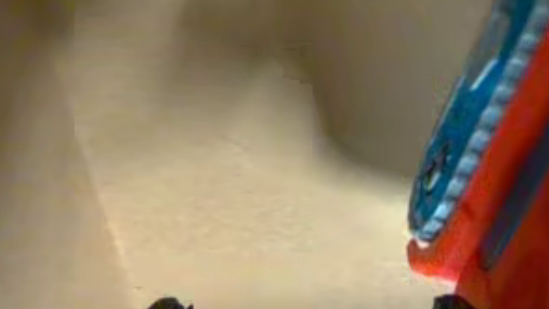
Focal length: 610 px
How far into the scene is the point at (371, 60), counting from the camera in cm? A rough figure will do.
13
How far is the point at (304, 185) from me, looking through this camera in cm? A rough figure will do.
15
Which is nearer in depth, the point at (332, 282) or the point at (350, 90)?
point at (350, 90)
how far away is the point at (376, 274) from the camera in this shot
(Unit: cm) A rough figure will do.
16
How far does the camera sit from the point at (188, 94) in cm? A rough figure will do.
15
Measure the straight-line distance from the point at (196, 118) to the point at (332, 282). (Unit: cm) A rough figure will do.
6
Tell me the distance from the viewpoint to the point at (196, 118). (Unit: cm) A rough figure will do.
15
